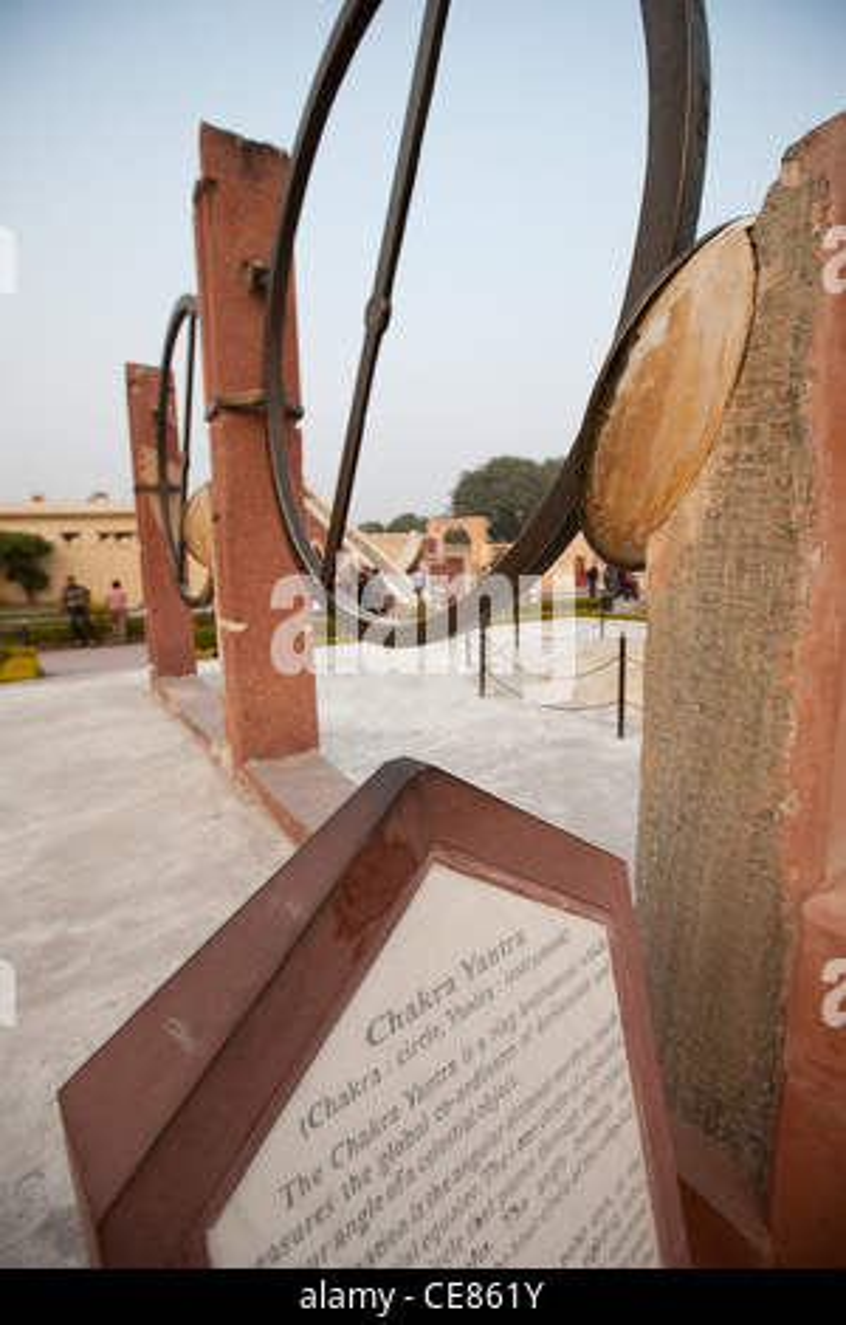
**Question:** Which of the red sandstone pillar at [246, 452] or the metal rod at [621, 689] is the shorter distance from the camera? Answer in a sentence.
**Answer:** The closer one is the red sandstone pillar.

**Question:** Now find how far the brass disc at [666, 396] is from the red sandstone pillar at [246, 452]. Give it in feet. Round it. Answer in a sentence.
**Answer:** It's about 9 feet.

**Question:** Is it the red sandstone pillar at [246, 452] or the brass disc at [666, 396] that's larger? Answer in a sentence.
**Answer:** The red sandstone pillar comes out bigger.

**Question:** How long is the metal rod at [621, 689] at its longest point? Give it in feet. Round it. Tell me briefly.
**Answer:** Around 2 feet long.

